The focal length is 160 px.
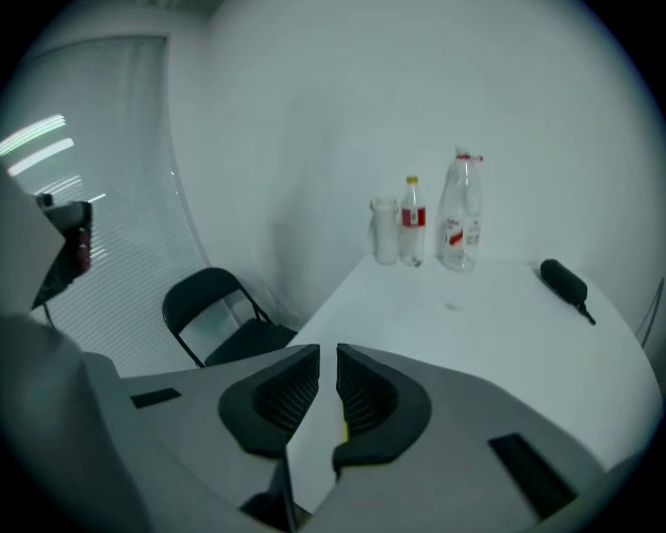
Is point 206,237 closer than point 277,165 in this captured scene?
No

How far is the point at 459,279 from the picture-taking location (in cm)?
36.8

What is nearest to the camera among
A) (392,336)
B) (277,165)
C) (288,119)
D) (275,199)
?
(392,336)

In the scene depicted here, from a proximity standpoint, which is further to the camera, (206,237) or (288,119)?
(206,237)

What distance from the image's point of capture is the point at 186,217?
26.70 inches

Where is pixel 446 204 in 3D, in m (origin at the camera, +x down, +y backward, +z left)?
(-0.176, -0.388, -0.325)

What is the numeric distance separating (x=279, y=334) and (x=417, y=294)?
783 mm

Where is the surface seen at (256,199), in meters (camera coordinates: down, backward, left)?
(-0.356, -0.769, 0.404)

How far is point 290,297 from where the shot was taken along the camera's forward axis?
101.7cm

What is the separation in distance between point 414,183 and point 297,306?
942 mm

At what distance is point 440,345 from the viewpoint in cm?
22.8

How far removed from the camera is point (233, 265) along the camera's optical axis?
36.58 inches

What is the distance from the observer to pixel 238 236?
92.3 centimetres

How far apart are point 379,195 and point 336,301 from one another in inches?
14.43

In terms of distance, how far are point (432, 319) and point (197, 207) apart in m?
1.130

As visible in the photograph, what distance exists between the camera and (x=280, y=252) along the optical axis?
2.827 feet

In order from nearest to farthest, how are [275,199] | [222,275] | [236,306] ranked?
[275,199] < [222,275] < [236,306]

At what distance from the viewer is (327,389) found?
0.207m

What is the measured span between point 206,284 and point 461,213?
1.131 metres

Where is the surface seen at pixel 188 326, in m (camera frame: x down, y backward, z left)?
(0.338, -0.691, 0.809)

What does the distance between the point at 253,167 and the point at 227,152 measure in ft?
0.898

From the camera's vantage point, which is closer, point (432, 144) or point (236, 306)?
point (432, 144)

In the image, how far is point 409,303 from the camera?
0.337 meters
